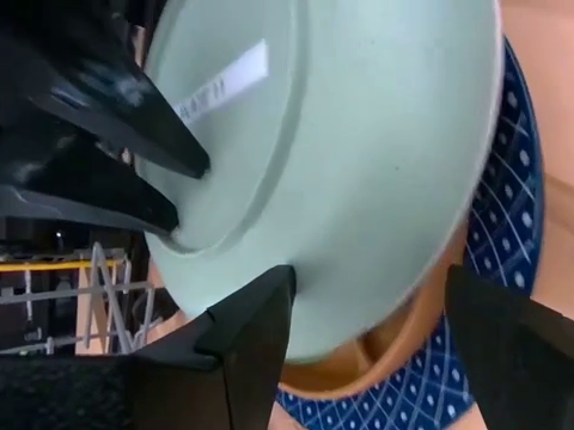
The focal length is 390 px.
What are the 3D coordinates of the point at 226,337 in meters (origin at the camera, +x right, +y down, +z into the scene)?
(-0.010, 0.021, 0.067)

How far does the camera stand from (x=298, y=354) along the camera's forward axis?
0.382 feet

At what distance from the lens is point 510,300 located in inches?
3.03

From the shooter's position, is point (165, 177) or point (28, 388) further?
point (165, 177)

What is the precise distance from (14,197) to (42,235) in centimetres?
31.8

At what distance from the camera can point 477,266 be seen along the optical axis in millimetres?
118

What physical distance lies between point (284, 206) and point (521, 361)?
71mm

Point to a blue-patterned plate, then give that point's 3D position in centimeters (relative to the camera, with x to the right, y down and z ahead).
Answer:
[499, 227], at (6.5, 0.4, 11.3)

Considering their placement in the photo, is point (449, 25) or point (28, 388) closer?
point (28, 388)

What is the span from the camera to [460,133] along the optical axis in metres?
0.088

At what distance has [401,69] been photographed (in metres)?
0.092

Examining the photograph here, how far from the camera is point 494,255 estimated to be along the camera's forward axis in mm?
114

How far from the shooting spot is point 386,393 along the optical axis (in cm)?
14.7

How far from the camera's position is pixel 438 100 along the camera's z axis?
89 millimetres

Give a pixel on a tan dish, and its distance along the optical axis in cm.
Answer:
(397, 341), 12.7 cm

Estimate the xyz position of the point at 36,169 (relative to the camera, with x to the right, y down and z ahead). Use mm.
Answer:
(-87, -16, 143)

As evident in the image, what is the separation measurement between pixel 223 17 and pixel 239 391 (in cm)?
12.5

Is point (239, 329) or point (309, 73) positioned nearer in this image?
point (239, 329)

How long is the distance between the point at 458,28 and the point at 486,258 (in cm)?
6.8
